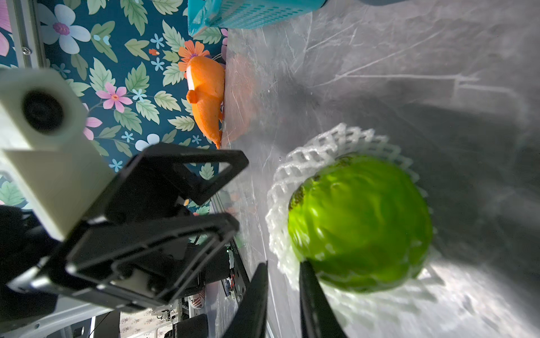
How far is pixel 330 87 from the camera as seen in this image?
179 millimetres

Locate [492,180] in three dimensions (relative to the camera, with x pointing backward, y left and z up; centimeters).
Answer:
(-8.9, -10.1, -0.7)

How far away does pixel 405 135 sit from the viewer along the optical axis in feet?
0.401

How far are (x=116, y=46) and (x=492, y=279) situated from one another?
71.1 cm

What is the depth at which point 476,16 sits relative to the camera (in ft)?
0.307

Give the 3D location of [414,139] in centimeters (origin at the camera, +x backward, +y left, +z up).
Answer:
(-11.8, -8.4, 1.5)

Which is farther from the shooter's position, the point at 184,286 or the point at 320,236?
the point at 184,286

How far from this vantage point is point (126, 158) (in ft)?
1.827

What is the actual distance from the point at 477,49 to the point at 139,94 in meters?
0.661

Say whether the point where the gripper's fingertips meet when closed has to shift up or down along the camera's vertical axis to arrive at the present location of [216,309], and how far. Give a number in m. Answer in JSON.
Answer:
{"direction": "down", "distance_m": 0.352}

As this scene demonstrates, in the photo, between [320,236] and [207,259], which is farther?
[207,259]

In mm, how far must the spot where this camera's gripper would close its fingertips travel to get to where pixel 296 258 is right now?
13

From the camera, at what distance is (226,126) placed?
1.703ft

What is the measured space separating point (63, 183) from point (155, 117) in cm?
53.1

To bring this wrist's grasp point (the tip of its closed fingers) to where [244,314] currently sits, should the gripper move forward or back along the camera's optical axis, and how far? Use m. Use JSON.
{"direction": "back", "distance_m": 0.028}

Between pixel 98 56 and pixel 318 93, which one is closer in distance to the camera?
pixel 318 93

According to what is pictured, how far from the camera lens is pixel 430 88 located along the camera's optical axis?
11.0 cm

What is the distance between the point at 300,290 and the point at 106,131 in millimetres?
662

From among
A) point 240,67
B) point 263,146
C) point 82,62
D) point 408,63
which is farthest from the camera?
point 82,62

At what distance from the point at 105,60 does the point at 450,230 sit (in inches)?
27.33

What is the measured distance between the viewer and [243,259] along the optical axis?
0.392 metres

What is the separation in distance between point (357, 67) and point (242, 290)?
39.3 centimetres

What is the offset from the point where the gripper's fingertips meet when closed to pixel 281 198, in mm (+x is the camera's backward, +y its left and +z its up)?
(-22, -1, 31)

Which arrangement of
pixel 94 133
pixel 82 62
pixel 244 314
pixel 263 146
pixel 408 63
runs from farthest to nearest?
pixel 94 133 → pixel 82 62 → pixel 263 146 → pixel 408 63 → pixel 244 314

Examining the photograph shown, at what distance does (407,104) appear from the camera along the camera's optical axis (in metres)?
0.121

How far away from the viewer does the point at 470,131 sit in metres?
0.095

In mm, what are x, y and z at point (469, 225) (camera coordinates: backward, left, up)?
(-96, -97, -29)
